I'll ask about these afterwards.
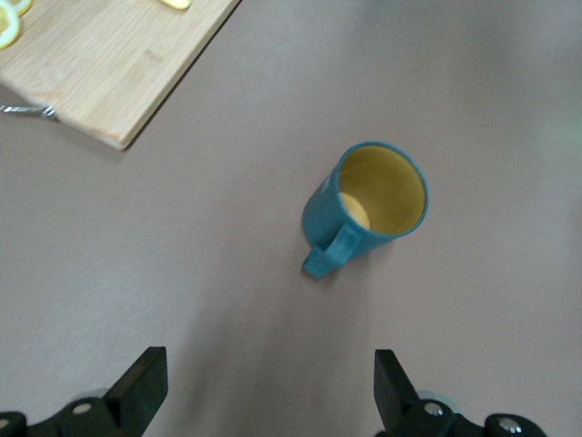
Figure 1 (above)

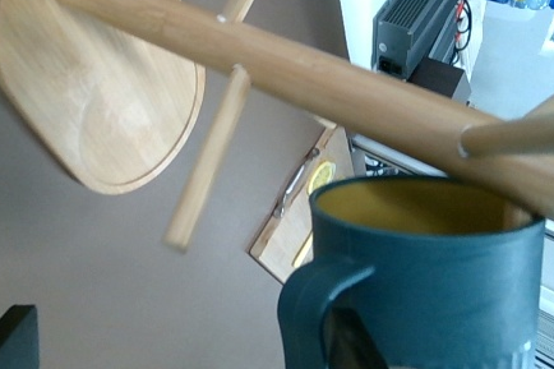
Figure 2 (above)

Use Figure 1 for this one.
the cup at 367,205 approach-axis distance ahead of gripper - 19.3 centimetres
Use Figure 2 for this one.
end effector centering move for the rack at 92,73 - left by 6.9 centimetres / up by 8.4 centimetres
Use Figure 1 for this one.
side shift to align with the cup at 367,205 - right by 8.4 centimetres
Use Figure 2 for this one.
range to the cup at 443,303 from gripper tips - 8.0 centimetres
